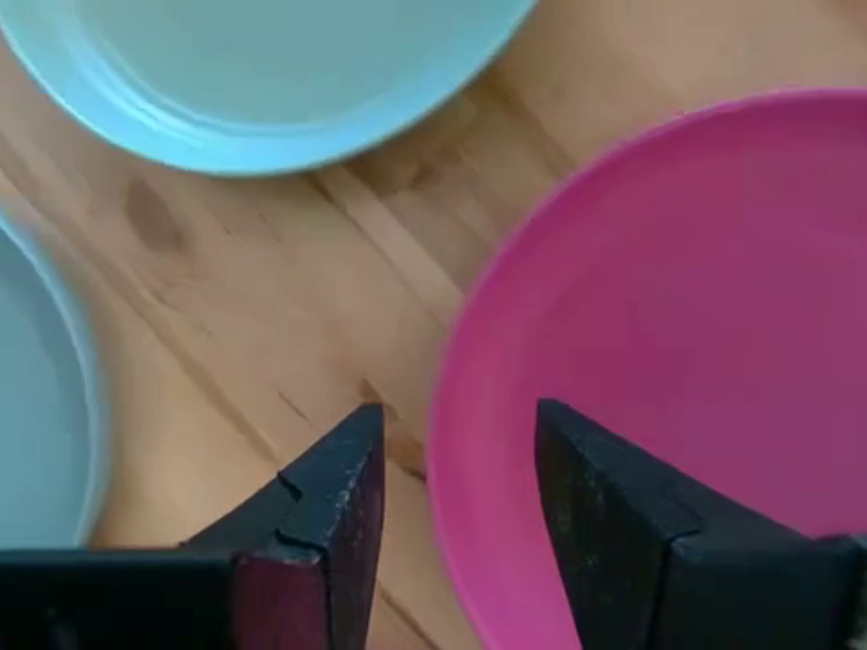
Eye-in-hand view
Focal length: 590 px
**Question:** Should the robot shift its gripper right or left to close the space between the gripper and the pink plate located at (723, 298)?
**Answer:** Right.

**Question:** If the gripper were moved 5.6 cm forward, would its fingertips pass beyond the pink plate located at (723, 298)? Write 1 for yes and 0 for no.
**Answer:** 0

